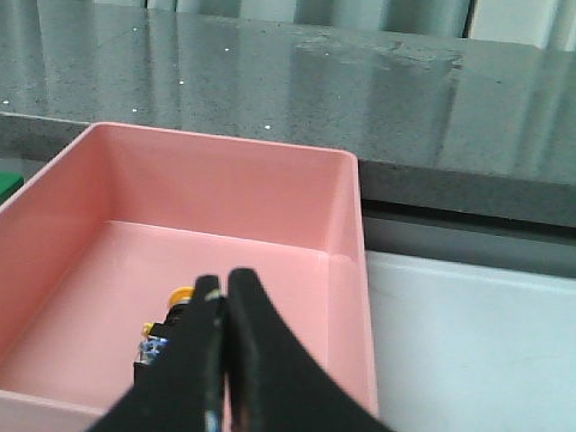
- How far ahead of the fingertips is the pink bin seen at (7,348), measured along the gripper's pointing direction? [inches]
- 9.1 inches
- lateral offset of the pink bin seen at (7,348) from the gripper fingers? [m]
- 0.149 metres left
